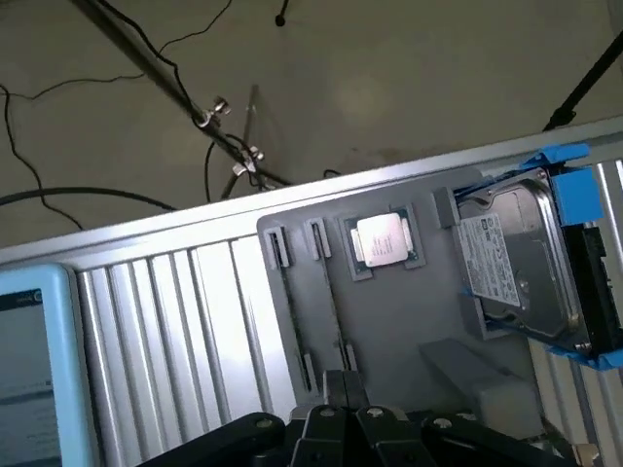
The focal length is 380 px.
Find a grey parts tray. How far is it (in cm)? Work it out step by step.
Pixel: (348, 315)
Opposite edges: (366, 192), (421, 409)
Size in pixels = sqrt((421 - 366)^2 + (409 - 192)^2) = 224 px
Actual size: about 19.8 cm
Distance = focal length * actual size / size in pixels = 380 * 19.8 / 224 = 33.6 cm
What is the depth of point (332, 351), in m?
0.339
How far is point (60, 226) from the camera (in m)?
1.243
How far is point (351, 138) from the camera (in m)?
1.219
